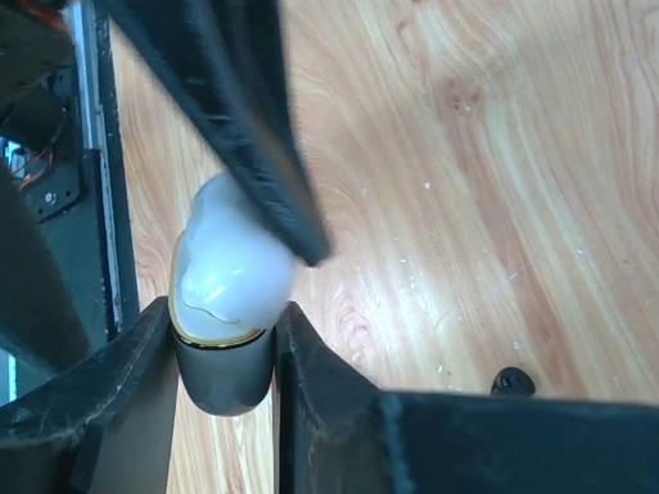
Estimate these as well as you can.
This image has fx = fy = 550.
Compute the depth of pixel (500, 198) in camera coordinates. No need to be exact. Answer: It's roughly 0.32 m from the lens.
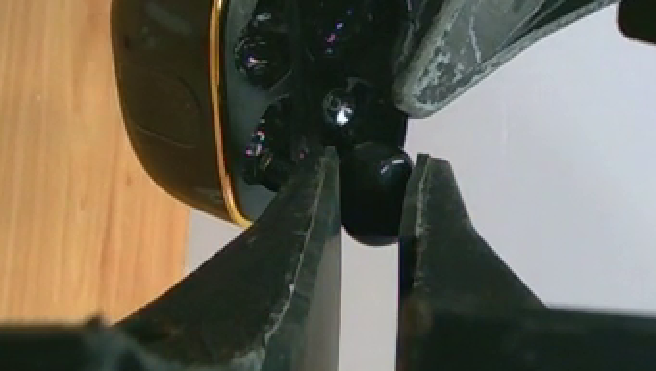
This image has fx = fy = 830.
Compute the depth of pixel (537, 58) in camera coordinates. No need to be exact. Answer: It's roughly 0.58 m from the lens.
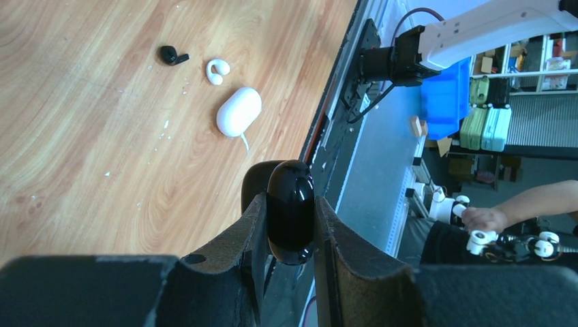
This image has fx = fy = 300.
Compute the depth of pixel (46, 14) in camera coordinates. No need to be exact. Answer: It's roughly 0.21 m from the lens.
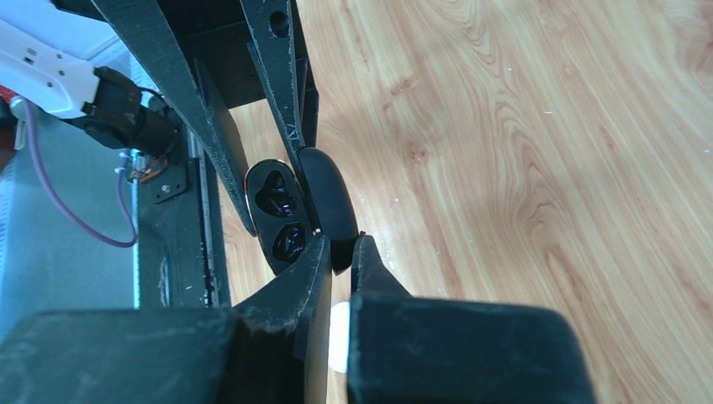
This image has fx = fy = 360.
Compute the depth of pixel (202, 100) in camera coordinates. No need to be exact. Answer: It's roughly 0.14 m from the lens.
